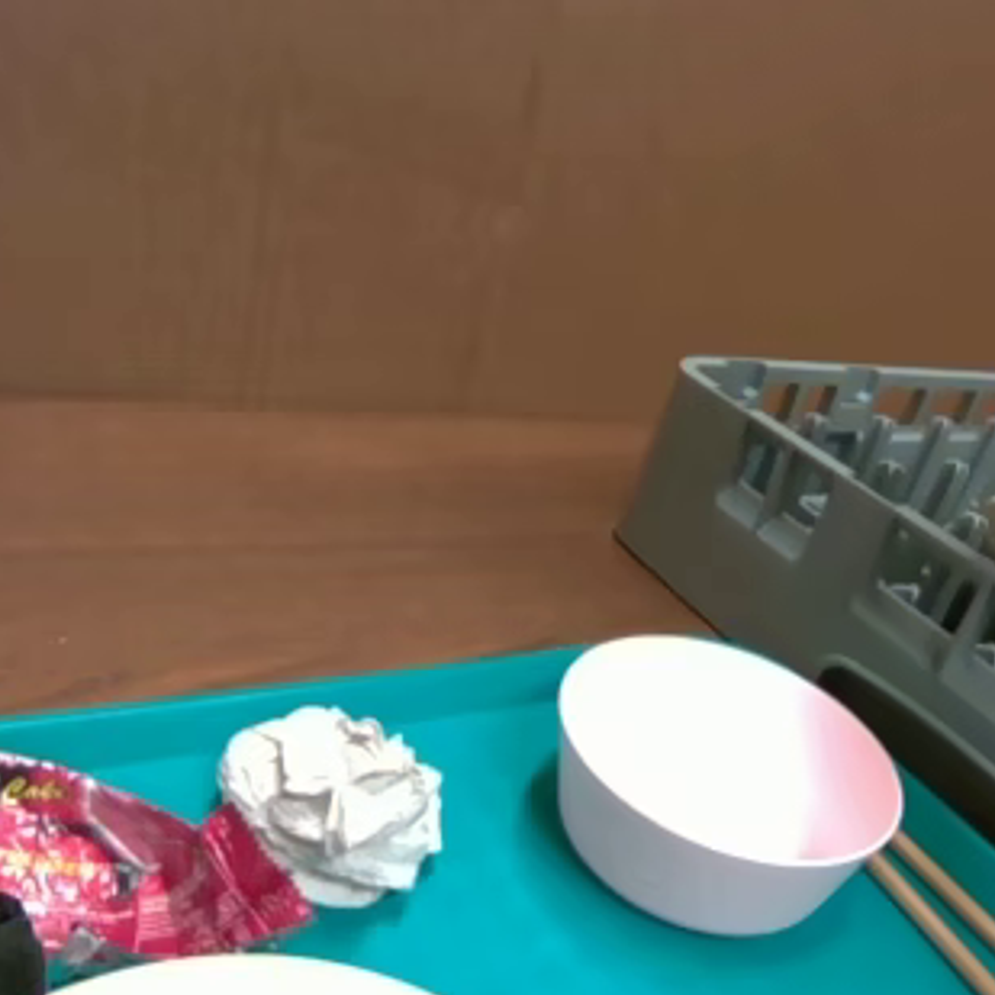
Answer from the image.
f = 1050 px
What's the camera depth reading for the bowl at pixel (729, 777)?
Approx. 376 mm

Quick check: width of the bowl at pixel (729, 777)?
Approx. 114 mm

